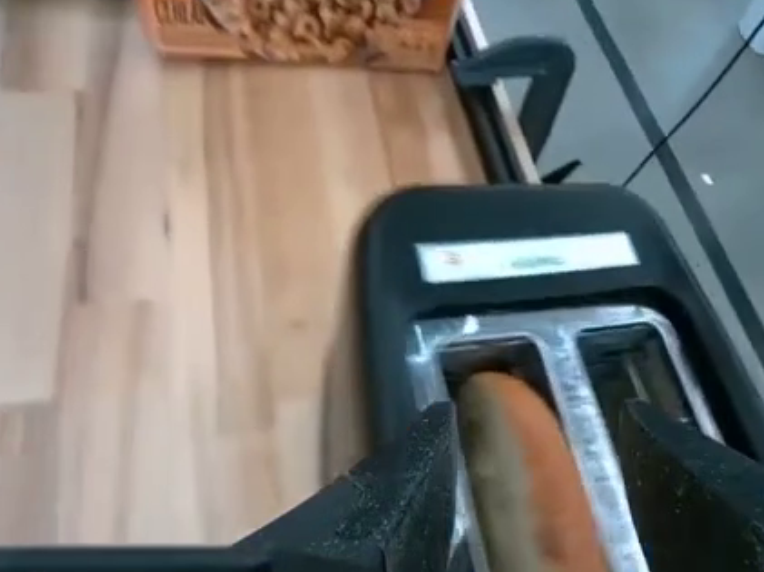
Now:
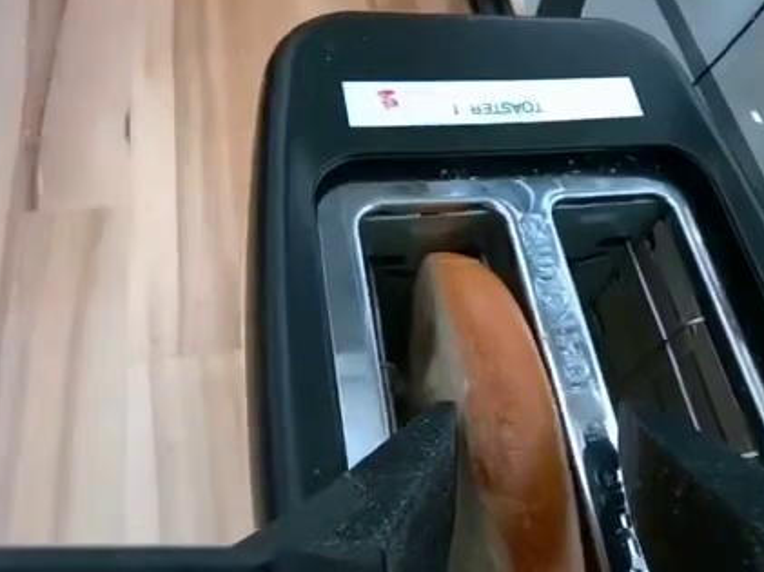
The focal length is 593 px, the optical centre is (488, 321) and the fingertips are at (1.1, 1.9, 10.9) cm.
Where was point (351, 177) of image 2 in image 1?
[425, 318]
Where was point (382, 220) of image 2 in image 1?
[450, 351]
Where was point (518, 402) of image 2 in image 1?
[553, 483]
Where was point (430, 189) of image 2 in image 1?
[484, 326]
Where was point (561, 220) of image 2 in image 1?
[580, 345]
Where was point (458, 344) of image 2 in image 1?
[505, 440]
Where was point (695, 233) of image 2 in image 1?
[675, 344]
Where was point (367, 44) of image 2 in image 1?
[431, 214]
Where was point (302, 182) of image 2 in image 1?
[393, 326]
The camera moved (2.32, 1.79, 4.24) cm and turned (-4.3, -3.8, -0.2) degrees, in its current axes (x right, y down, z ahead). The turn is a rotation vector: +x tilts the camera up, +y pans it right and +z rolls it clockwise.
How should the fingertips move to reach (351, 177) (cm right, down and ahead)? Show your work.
Same point in image 1: (425, 318)
Lens distortion: small
With the camera's turn undone = (425, 318) rotated by (4.3, 3.8, 0.2) degrees = (465, 273)
Disparity in x = 465 - 351 = 114 px
Pixels from centre = 465 - 488 = -23 px
Depth = (focal length × move right - pixels from centre × move ahead) / disparity = (593 × 2.32 - (-23) × 4.24) / 114 = (1375.76 - (-97.52)) / 114 = 1473.28 / 114 = 12.9 cm
Right of the camera = (x - centre x) × depth / focal length = (351 - 488) × 12.9 / 593 = -3.0 cm
Down from the camera = (y - centre y) × depth / focal length = (177 - 321) × 12.9 / 593 = -3.1 cm
Offset = (right, down, depth) - fingertips = (-3.0, -3.1, 12.9) - (1.1, 1.9, 10.9) = (-4.1, -5.0, 2.0) cm
Would the fingertips close on that exact spot? no
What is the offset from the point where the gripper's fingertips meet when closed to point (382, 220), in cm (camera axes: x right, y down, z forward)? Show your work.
Same point in image 1: (450, 351)
Lens distortion: small
With the camera's turn undone = (450, 351) rotated by (4.3, 3.8, 0.2) degrees = (489, 306)
Disparity in x = 489 - 382 = 107 px
Pixels from centre = 489 - 488 = 1 px
Depth = (focal length × move right - pixels from centre × move ahead) / disparity = (593 × 2.32 - 1 × 4.24) / 107 = (1375.76 - 4.24) / 107 = 1371.52 / 107 = 12.8 cm
Right of the camera = (x - centre x) × depth / focal length = (382 - 488) × 12.8 / 593 = -2.3 cm
Down from the camera = (y - centre y) × depth / focal length = (220 - 321) × 12.8 / 593 = -2.2 cm
Offset = (right, down, depth) - fingertips = (-2.3, -2.2, 12.8) - (1.1, 1.9, 10.9) = (-3.4, -4.1, 1.9) cm
Would the fingertips close on that exact spot? no
